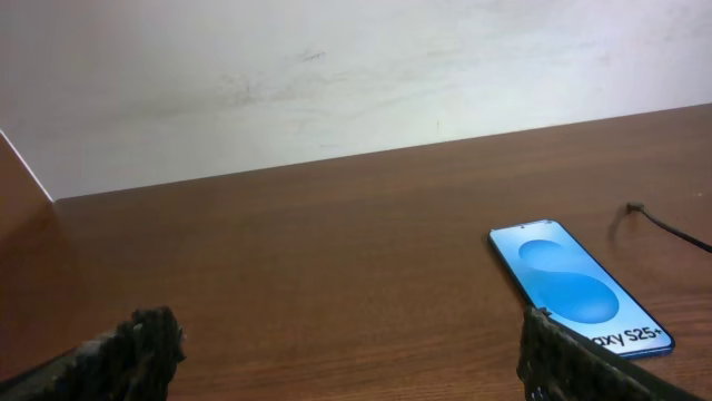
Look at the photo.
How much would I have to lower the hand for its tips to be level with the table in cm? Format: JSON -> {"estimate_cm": 17.1}
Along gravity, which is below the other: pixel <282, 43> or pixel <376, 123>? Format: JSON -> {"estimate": "pixel <376, 123>"}
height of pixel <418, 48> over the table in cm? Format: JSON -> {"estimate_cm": 15.7}
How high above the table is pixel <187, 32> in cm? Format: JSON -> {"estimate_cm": 23.1}
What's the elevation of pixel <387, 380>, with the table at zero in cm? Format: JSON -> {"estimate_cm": 0.0}
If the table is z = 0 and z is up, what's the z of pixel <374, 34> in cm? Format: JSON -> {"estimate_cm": 18.6}
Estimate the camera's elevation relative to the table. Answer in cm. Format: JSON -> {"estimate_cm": 24.8}
